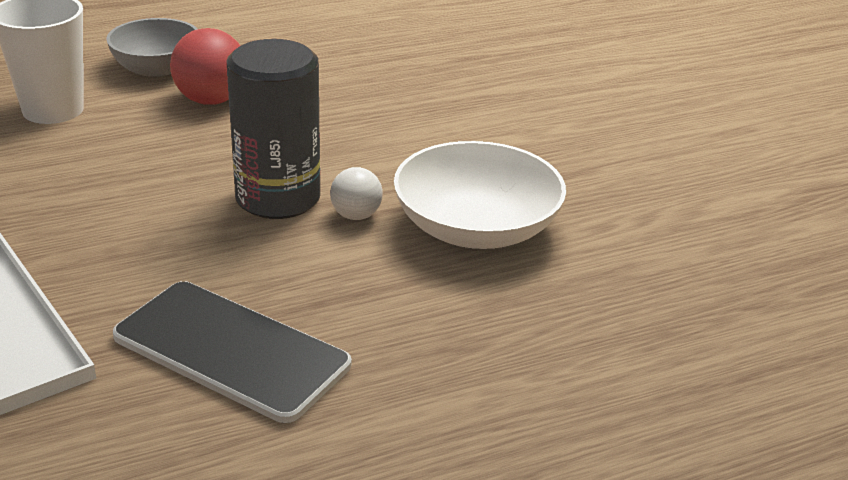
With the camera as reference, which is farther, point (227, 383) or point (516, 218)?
point (516, 218)

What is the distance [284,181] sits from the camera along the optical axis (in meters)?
0.829

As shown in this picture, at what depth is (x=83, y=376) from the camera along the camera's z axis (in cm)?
68.8

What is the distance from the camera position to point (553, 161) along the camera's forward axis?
0.941 m

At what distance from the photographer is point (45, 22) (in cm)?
96.7

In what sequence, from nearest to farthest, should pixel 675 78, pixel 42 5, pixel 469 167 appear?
pixel 469 167, pixel 42 5, pixel 675 78

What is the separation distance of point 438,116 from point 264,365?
37.2cm

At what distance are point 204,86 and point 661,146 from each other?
15.66 inches

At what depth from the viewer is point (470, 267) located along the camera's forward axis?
0.809 meters

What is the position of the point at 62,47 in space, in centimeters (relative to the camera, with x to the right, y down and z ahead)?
(-29.8, -15.8, 92.2)

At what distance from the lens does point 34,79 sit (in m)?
0.930

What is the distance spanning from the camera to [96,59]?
106.7cm

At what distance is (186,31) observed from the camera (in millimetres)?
1068

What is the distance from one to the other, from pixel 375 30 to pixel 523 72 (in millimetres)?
170

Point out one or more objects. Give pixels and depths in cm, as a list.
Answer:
- bowl (147, 42): 107.4 cm

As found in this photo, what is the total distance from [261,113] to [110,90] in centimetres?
28.0

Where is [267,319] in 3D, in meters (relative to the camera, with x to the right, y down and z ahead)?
(-0.103, 0.052, 0.737)

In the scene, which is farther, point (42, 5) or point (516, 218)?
point (42, 5)
